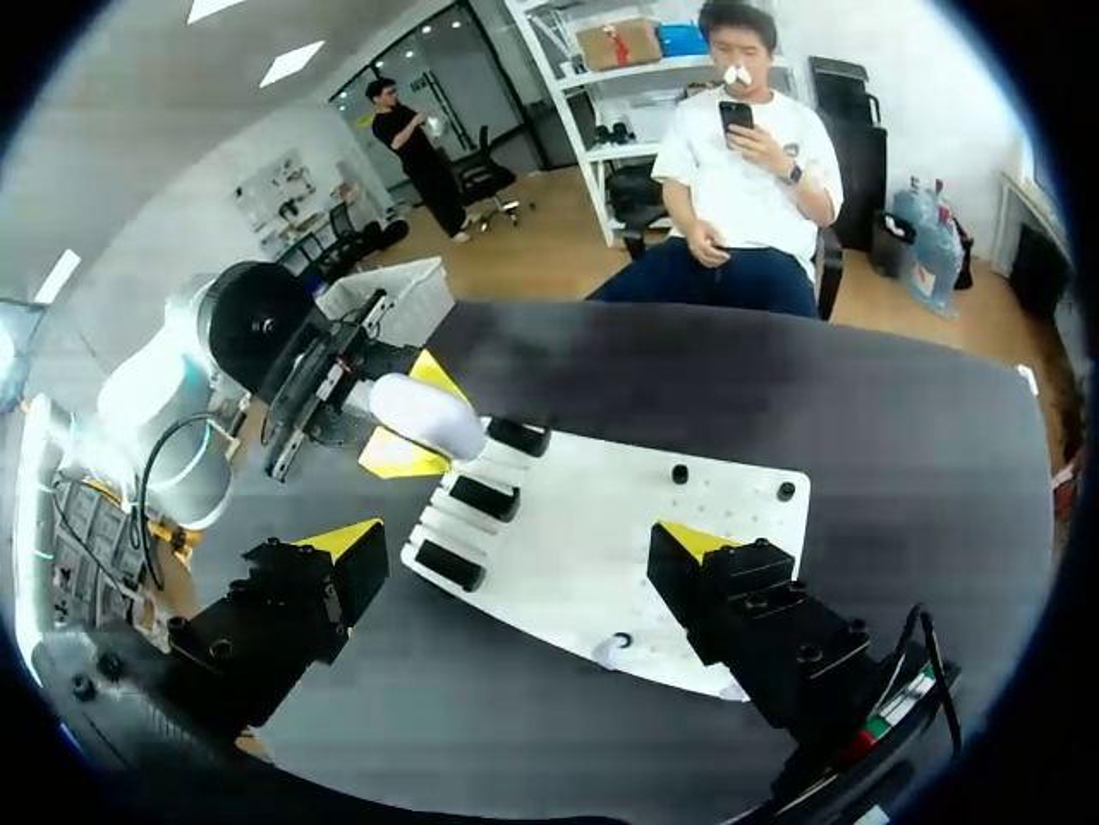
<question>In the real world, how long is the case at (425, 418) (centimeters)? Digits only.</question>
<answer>5.6</answer>
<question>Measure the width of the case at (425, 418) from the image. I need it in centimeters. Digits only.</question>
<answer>2.5</answer>
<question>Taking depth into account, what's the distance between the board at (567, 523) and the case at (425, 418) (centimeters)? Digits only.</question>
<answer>15.5</answer>
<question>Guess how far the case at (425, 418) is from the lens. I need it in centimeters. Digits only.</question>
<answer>14.5</answer>
